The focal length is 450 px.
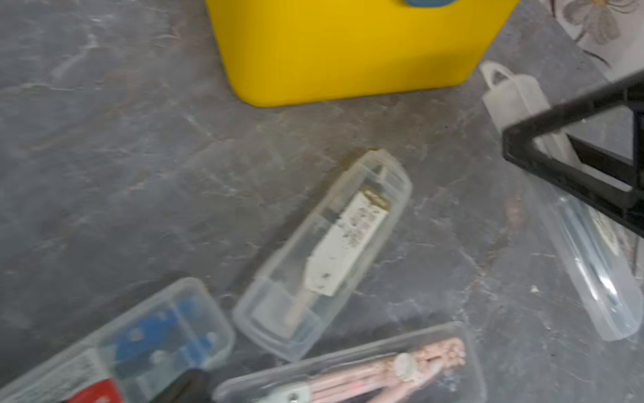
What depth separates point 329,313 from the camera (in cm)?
26.4

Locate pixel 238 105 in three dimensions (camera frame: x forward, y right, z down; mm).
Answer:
(316, -51, -60)

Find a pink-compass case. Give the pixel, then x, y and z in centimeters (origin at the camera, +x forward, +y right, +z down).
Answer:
(348, 401), at (24.9, 1.7, 9.4)

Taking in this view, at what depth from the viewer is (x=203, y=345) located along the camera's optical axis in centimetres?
24.2

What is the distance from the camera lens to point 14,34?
304 mm

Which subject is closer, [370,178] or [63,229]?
[63,229]

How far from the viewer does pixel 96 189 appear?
273 millimetres

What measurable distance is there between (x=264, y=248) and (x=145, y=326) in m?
0.065

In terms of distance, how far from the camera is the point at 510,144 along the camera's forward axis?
0.191 m

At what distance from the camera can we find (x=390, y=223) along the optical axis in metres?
0.291

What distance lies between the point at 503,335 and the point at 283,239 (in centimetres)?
14.8

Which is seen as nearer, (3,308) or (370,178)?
(3,308)

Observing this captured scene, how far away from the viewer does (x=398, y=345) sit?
0.869 ft

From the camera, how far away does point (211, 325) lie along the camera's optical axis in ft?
0.809

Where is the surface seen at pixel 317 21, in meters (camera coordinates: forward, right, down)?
(0.259, -0.002, -0.097)

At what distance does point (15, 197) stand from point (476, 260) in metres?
0.253

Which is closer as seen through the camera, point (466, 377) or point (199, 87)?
point (466, 377)

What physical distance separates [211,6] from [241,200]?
13.2cm
